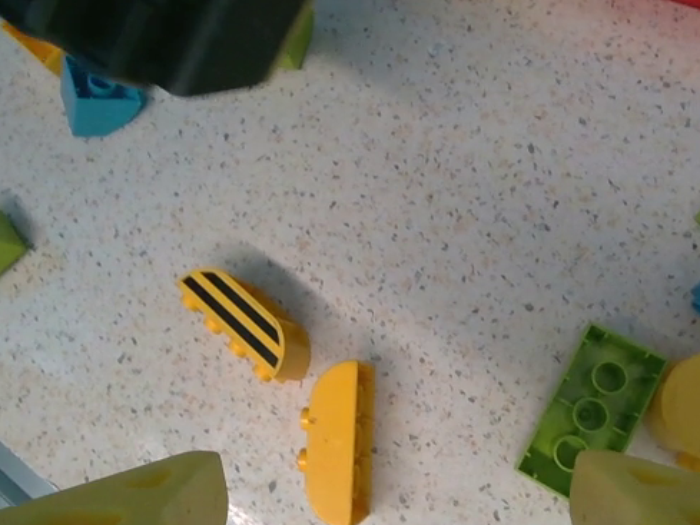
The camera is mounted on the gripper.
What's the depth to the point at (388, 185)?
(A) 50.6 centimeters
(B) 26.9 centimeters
(B)
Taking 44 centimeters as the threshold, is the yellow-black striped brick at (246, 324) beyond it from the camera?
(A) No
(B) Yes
(A)
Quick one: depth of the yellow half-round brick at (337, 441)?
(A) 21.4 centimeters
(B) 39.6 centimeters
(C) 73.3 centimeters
(A)
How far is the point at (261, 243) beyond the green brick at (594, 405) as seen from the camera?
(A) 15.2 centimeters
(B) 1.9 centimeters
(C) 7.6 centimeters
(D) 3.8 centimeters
(C)
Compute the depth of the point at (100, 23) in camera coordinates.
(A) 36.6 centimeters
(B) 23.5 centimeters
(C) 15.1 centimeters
(C)
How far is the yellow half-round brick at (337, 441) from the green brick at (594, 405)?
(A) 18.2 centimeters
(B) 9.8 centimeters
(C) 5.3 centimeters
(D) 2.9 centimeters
(B)
